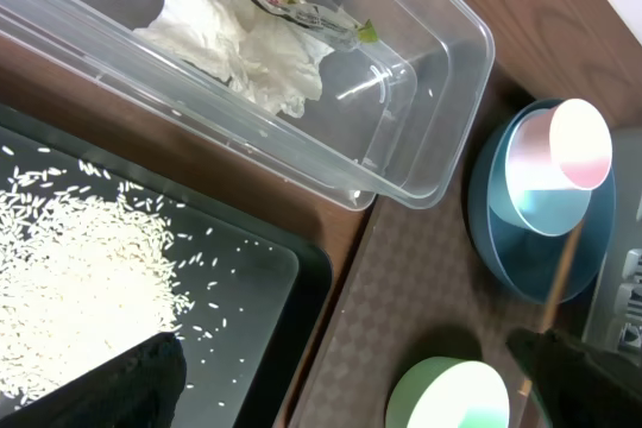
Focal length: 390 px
**How far must you still advance to be level with the mint-green bowl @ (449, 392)? Answer in a sentence.**
Along where the gripper points, the separation between its tips and the mint-green bowl is 18.9 cm.

**Relative to the gripper, how far over to the left or right is the mint-green bowl? Answer in a sentence.**
The lateral offset of the mint-green bowl from the gripper fingertips is 9.2 cm to the right.

**Fingertips to the blue plate @ (521, 253): how far? Answer in a sentence.**
The distance separating the blue plate @ (521, 253) from the fingertips is 35.8 cm.

**Tell me which way, left or right, the TCP should go for the pink cup. Answer in a sentence.**
To grasp the pink cup, the jaws have to slide right.

**up or down, tool frame, gripper line to the mint-green bowl, how far
Answer in a sentence.**
The vertical component of the mint-green bowl's offset from the gripper axis, in the wrist image, is 24.7 cm down.

